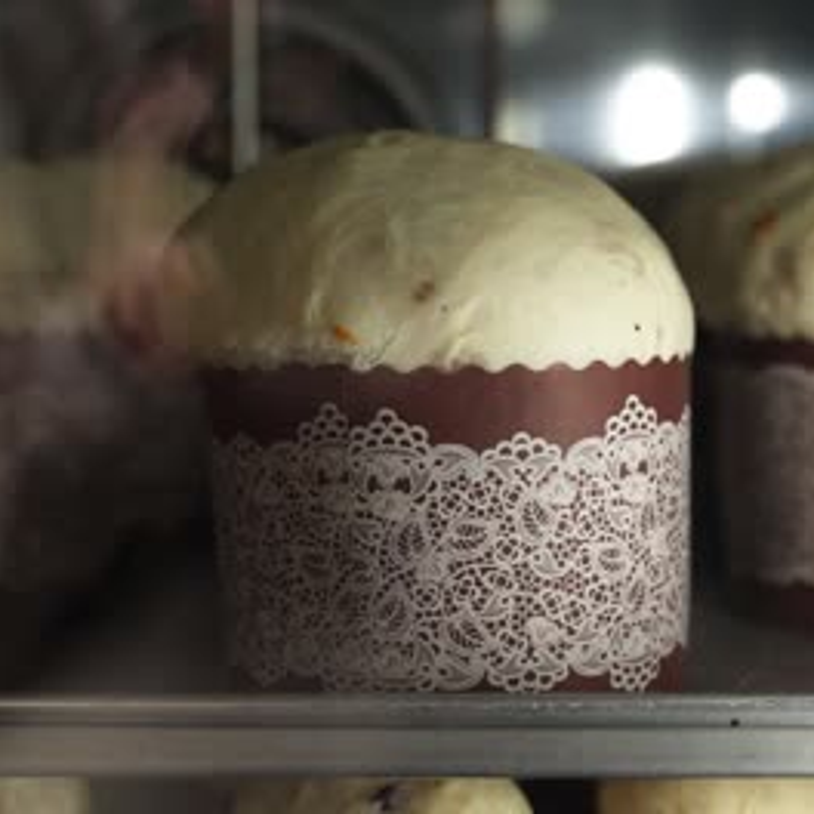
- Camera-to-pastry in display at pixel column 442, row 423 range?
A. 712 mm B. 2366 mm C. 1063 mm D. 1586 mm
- A.
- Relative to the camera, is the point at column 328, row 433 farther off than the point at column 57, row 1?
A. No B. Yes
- A.
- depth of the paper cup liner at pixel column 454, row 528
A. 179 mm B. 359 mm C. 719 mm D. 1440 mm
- C.
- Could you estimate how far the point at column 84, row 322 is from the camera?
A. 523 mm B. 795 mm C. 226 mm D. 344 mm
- B.
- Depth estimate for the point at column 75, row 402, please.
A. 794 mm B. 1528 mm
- A.
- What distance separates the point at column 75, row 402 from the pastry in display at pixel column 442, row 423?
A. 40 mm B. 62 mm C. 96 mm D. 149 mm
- D.
